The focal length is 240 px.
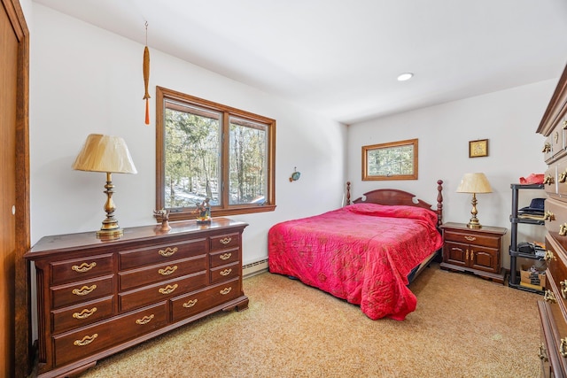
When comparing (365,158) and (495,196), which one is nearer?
(495,196)

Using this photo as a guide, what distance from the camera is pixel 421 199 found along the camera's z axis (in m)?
3.83

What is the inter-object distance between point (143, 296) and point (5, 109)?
136cm

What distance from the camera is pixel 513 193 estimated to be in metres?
2.71

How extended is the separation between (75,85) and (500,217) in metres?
4.81

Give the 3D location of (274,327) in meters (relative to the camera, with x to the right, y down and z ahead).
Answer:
(-0.08, 1.14, 1.96)

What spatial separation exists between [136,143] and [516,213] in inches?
158

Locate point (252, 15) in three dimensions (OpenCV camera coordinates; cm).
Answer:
(-24, -131, 179)

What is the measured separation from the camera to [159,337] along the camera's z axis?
71.4 inches

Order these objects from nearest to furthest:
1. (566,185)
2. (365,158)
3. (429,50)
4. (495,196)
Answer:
1. (566,185)
2. (429,50)
3. (495,196)
4. (365,158)

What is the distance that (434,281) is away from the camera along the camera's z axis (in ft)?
9.30

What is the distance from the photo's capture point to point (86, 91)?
1.87 meters

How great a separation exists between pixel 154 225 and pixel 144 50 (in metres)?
1.53

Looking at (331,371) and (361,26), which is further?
(361,26)

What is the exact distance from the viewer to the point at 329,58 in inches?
94.0

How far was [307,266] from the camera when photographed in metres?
2.68

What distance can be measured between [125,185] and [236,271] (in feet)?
4.02

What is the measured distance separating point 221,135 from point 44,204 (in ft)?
5.42

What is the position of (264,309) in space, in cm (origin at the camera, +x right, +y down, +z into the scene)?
(-18, 113, 224)

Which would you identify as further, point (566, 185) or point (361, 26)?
point (361, 26)

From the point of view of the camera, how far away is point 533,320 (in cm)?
201

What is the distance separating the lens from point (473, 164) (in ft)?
11.0

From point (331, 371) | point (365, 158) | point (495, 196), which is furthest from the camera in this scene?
point (365, 158)
